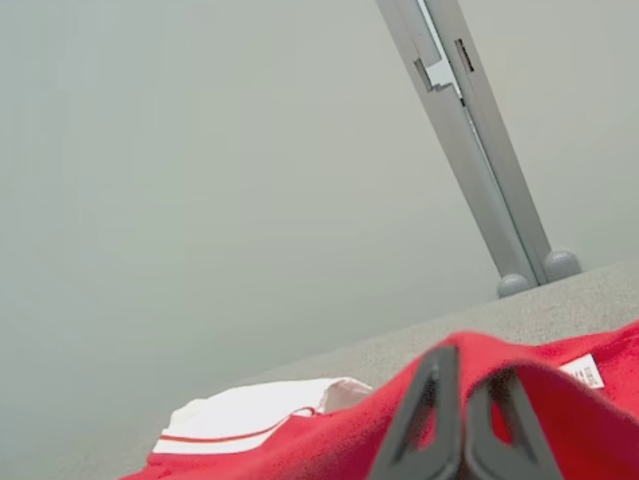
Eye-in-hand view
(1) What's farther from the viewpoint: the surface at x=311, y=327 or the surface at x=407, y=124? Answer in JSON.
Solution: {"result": "surface at x=311, y=327"}
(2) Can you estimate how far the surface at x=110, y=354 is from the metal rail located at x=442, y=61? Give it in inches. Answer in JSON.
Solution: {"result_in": 24.0}
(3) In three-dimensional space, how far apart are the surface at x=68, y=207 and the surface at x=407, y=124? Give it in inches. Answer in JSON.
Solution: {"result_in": 17.2}
